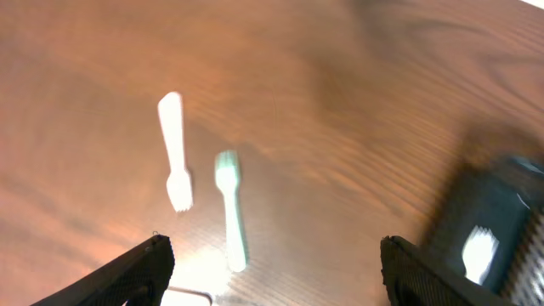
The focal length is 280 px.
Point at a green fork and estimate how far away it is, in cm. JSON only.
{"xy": [229, 216], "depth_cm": 37.4}
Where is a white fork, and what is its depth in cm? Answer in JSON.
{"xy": [173, 149], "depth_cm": 38.5}
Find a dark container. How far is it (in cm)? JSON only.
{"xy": [493, 222], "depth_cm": 35.3}
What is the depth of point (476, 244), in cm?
35.2
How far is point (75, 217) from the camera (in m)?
0.381
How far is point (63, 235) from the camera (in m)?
0.379
